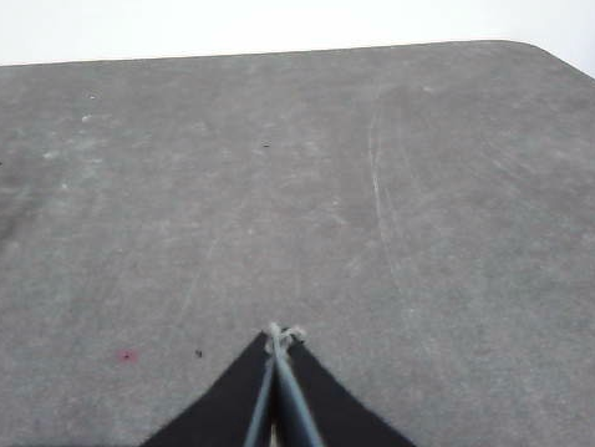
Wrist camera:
### How far does the camera sit from the surface at (468, 9)? [millimeters] No need to be exact.
747 mm.

### How far does the camera sit from the surface at (232, 357)? [millimeters] No need to be exact.
283 mm.

### How far does the camera sit from the surface at (6, 28)? [millimeters] No need to be exact.
669 mm.

### How far does the camera sit from the surface at (137, 41)? [millimeters] No need to be exact.
703 mm.

### How far does the camera sit from the surface at (42, 76)? [millimeters] No need to be exact.
649 mm.

### How far does the camera sit from the surface at (177, 360)? [millimeters] No need to be exact.
282 mm.

